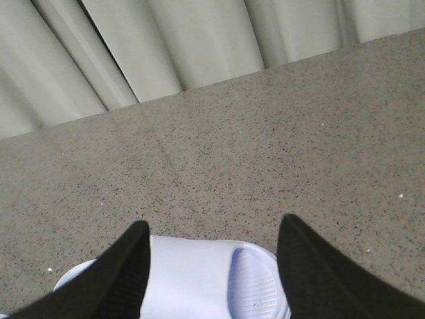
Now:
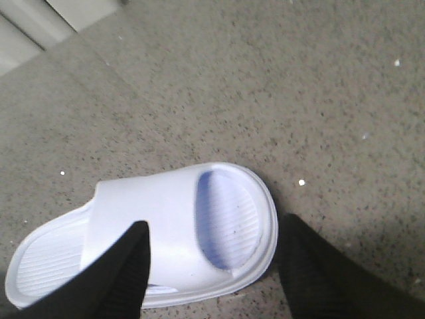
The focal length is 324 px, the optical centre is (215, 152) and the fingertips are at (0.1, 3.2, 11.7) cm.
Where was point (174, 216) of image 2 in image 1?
[210, 278]
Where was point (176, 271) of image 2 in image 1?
out of view
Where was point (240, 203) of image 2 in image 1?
[262, 281]
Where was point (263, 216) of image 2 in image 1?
[281, 296]
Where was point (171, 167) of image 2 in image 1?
[205, 236]
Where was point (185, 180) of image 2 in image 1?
[222, 251]
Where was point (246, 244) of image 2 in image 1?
[263, 316]
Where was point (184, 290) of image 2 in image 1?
out of view
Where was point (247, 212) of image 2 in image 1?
[267, 290]
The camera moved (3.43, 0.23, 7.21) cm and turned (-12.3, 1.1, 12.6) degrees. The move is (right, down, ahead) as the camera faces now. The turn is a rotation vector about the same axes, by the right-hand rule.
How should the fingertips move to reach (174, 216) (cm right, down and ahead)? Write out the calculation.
Same point in image 1: (210, 278)
Lens distortion: small
Corrected for the turn = (210, 278) rotated by (12.3, -1.1, -12.6) degrees = (223, 202)
Disparity in x = 223 - 174 = 49 px
Pixels from centre = 223 - 215 = 8 px
Depth = (focal length * move right - pixels from centre * move ahead) / disparity = (324 * 3.43 - 8 * 7.21) / 49 = (1111.32 - 57.68) / 49 = 1053.64 / 49 = 21.5 cm
Right of the camera = (x - centre x) * depth / focal length = (174 - 215) * 21.5 / 324 = -2.7 cm
Down from the camera = (y - centre y) * depth / focal length = (216 - 152) * 21.5 / 324 = 4.2 cm
Offset = (right, down, depth) - fingertips = (-2.7, 4.2, 21.5) - (0.1, 3.2, 11.7) = (-2.8, 1.0, 9.8) cm
Is that point where the fingertips would close? no
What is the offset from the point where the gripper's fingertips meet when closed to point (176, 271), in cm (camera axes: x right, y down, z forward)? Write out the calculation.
Same point in image 1: out of view, so can't triangulate
Depth: about 20.0 cm
Right of the camera = (x - centre x) * depth / focal length = (176 - 215) * 20.0 / 324 = -2.4 cm
Down from the camera = (y - centre y) * depth / focal length = (271 - 152) * 20.0 / 324 = 7.3 cm
Offset = (right, down, depth) - fingertips = (-2.4, 7.3, 20.0) - (0.1, 3.2, 11.7) = (-2.5, 4.1, 8.3) cm
Is that point where the fingertips would close? no
